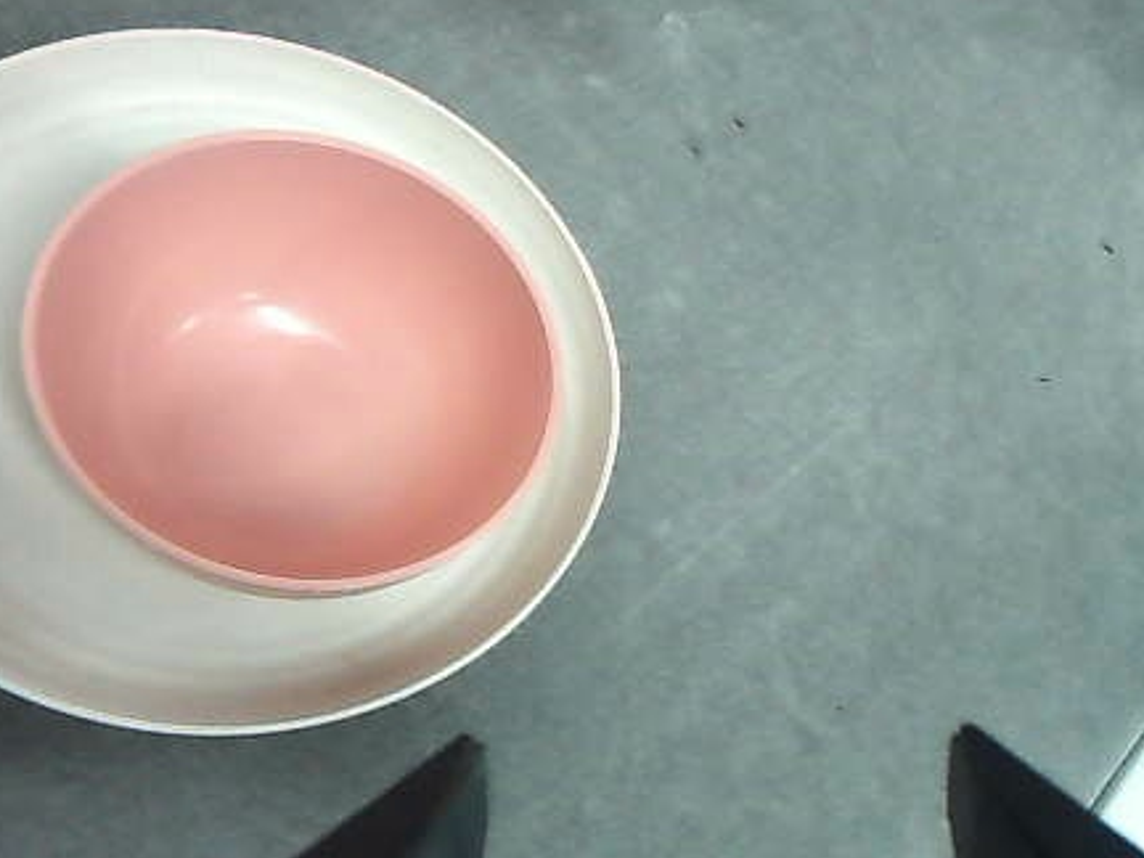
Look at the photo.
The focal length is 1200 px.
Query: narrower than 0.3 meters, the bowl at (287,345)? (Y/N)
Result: Y.
